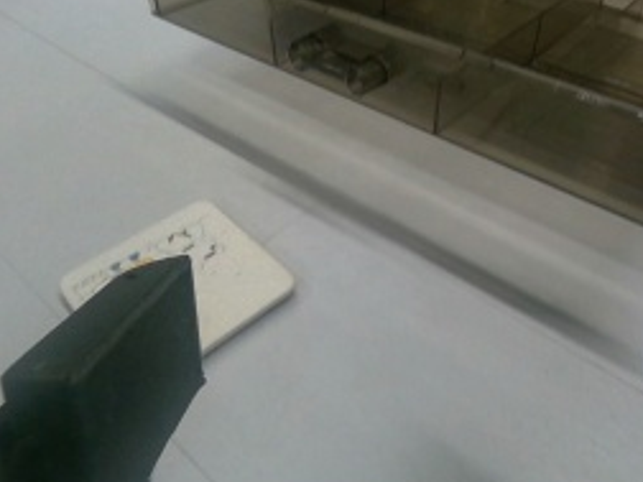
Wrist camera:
Q1. Which has the larger depth value, pixel column 557, row 54 or pixel column 623, row 424?
A1. pixel column 557, row 54

Q2. What is the true 3D distance from pixel column 343, row 266 to pixel column 220, row 297? (in centimetres)
A2. 4.1 centimetres

Q3. Depth reading at pixel column 93, row 65? (in centimetres)
A3. 30.3 centimetres

Q4. What's the distance between pixel column 93, row 65 and pixel column 623, row 424? (in centimetres)
A4. 29.3 centimetres

Q5. I'd like the distance from the camera to pixel column 343, row 266. (in centimetres)
A5. 18.7 centimetres

Q6. Can you tell if pixel column 59, row 123 is closer to the camera than pixel column 562, row 348? Return a boolean.
A6. false

Q7. Pixel column 557, row 54 and pixel column 562, row 348: distance? (in centimetres)
A7. 12.5 centimetres

